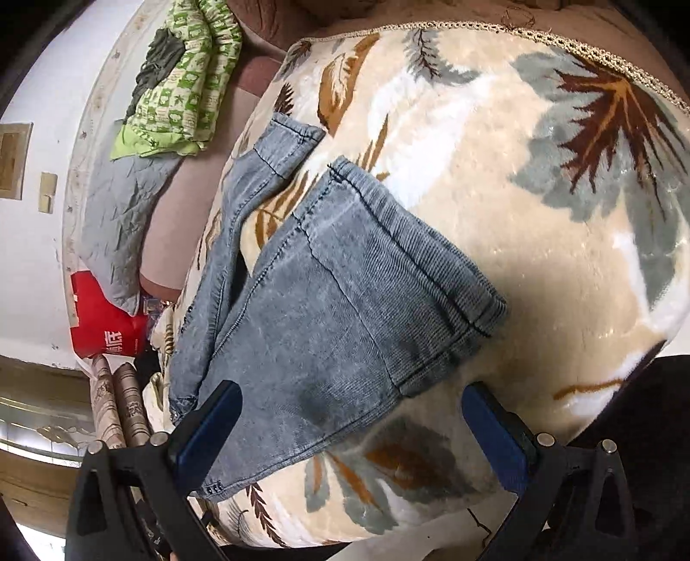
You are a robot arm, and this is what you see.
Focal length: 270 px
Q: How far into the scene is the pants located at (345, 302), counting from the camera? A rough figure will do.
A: 15 centimeters
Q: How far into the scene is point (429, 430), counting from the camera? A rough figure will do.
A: 11 centimeters
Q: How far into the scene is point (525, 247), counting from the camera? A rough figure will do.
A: 9 centimeters
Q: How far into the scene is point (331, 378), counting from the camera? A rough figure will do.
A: 15 centimeters
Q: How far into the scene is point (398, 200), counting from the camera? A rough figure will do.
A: 14 centimeters
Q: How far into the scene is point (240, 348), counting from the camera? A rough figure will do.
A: 25 centimeters
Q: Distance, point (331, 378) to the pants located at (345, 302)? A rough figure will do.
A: 5 centimeters
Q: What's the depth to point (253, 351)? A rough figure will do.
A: 23 centimeters
